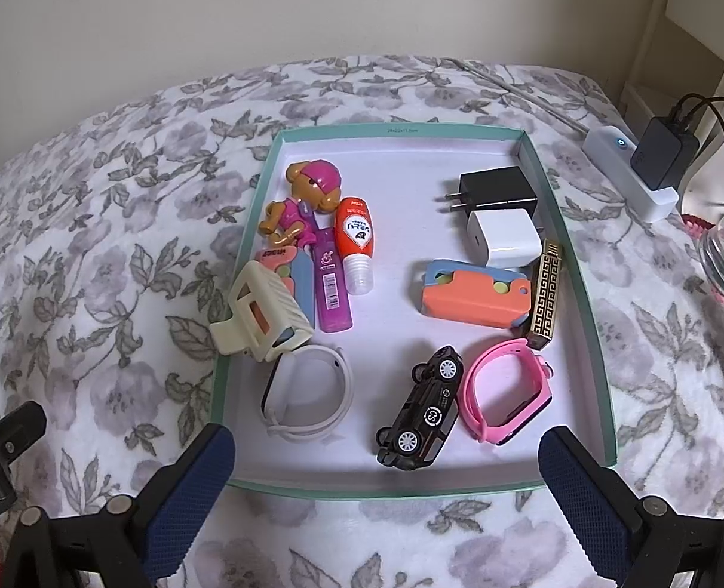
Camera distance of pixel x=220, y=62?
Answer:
46.0 cm
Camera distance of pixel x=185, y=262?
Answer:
28.3 cm
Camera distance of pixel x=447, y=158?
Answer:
31.6 cm
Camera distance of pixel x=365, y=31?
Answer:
42.9 cm
